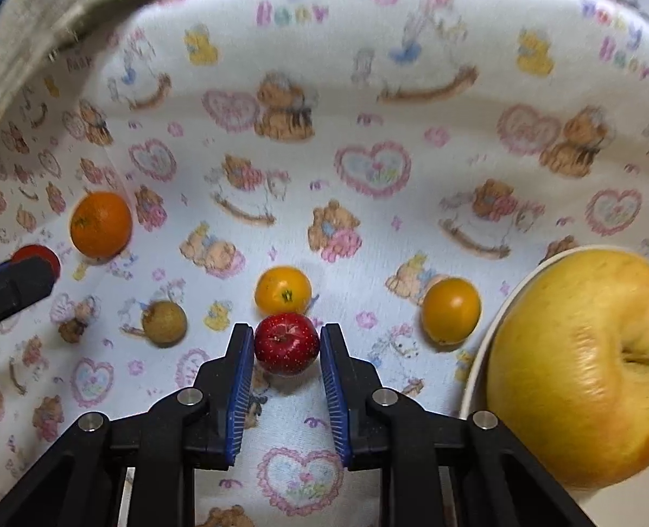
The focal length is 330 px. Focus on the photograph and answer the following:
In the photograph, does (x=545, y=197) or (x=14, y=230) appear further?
(x=14, y=230)

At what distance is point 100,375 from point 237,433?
13.1cm

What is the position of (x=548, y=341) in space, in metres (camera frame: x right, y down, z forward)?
(0.063, 0.022, 0.077)

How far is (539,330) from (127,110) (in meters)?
0.208

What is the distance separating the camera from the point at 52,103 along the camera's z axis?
14.9 centimetres

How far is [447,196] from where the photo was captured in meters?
0.147

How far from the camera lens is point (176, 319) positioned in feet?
0.504

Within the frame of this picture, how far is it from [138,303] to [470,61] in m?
0.210

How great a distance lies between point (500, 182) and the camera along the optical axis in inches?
5.18

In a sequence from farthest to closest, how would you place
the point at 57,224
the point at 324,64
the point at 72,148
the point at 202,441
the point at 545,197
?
the point at 57,224 > the point at 72,148 > the point at 545,197 > the point at 324,64 > the point at 202,441

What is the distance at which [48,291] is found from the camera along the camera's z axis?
0.100m

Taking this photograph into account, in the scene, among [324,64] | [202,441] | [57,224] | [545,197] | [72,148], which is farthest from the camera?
[57,224]

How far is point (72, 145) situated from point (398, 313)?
0.793ft

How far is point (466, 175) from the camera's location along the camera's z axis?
0.135 m

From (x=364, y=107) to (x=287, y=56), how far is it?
0.036 metres

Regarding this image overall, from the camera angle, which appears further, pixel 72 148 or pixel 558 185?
pixel 72 148

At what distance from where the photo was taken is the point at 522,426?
0.250ft

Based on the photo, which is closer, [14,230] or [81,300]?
[81,300]

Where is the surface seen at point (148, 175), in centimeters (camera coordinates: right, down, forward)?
(-11.2, -5.6, 18.6)

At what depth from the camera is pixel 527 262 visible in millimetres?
154

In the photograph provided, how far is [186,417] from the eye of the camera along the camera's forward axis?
0.068 metres

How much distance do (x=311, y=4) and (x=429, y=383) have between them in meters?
0.159

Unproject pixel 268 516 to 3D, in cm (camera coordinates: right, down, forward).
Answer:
(-1.9, 10.6, 10.8)
